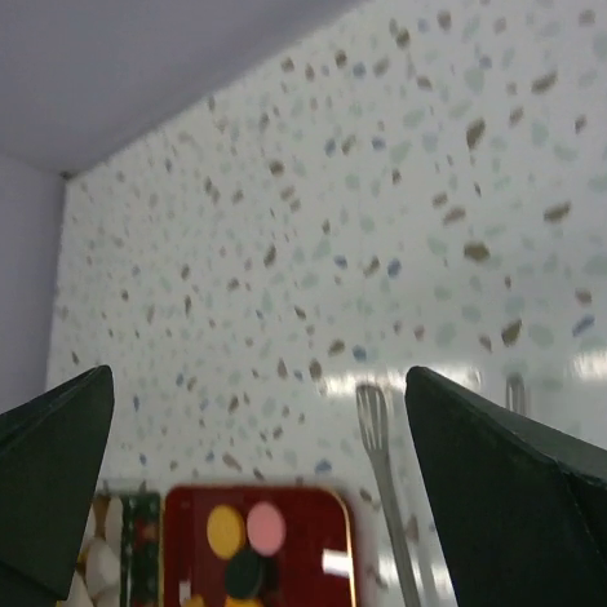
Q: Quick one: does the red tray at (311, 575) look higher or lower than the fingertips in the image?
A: In the image, the red tray at (311, 575) appears lower than the fingertips.
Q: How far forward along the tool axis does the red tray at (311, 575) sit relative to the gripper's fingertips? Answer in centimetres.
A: Estimated 2.8 centimetres.
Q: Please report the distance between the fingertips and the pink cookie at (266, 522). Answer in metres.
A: Looks like 0.371 metres.
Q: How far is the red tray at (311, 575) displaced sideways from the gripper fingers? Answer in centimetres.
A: Best guess: 4.4 centimetres to the right.
